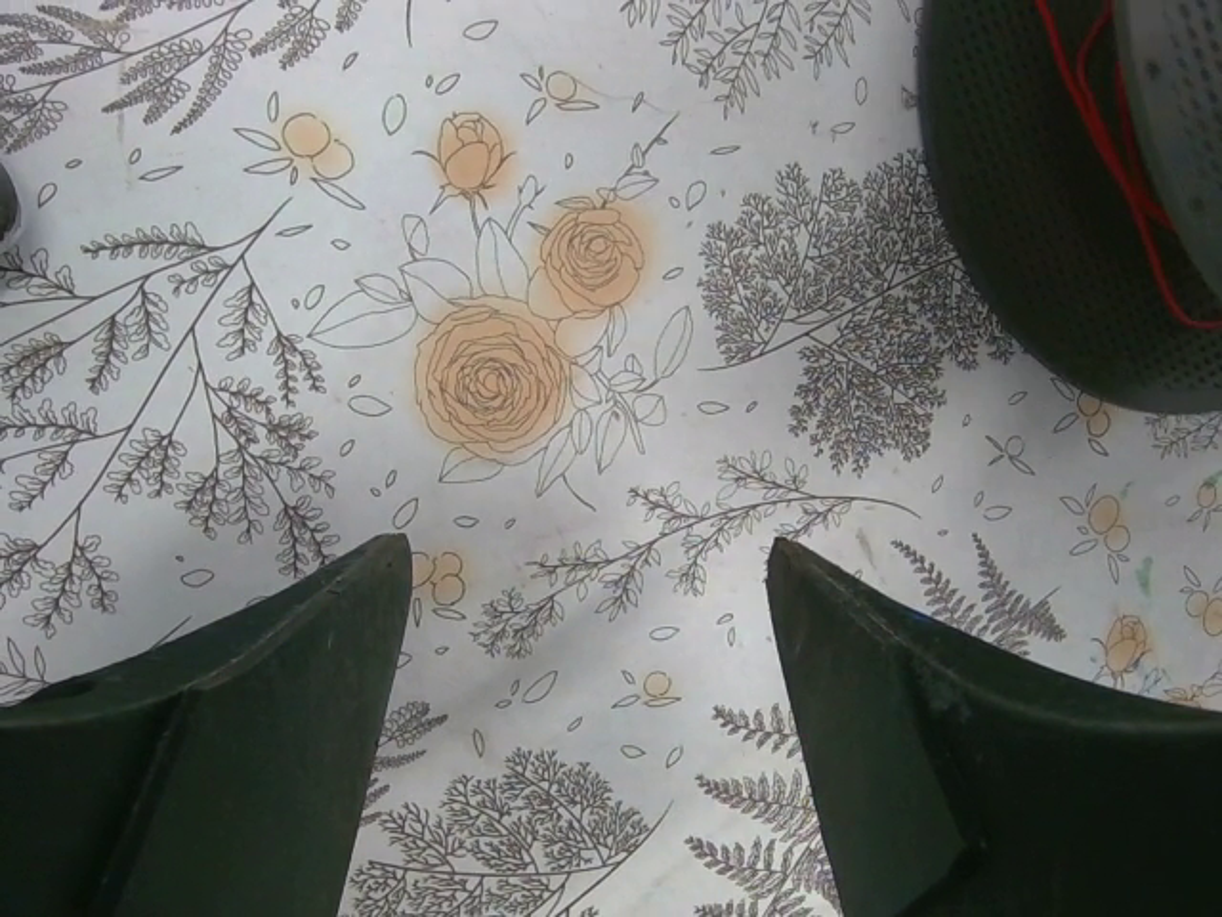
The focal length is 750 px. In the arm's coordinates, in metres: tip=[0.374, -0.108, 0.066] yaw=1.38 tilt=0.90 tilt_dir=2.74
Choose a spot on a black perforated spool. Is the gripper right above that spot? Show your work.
Black perforated spool: pixel (1041, 228)
Going straight down, the gripper lands at: (546, 533)
Offset right in the image ≈ 0.144 m
Offset up in the image ≈ 0.087 m
Image right, in the arm's axes = (cos(yaw), sin(yaw)) = (cos(1.38), sin(1.38)) = (0.190, 0.982)
Image up, in the arm's axes = (-sin(yaw), cos(yaw)) = (-0.982, 0.190)
Move = offset right × image right + offset up × image up = 0.144 × (0.190, 0.982) + 0.087 × (-0.982, 0.190) = (-0.058, 0.158) m
Target = tip + move = (0.374, -0.108) + (-0.058, 0.158) = (0.316, 0.050) m
Length of the move = √((-0.058)² + 0.158²) = 0.168 m
Lined up (within 0.02 m)? 0.168 ≥ 0.02, so no
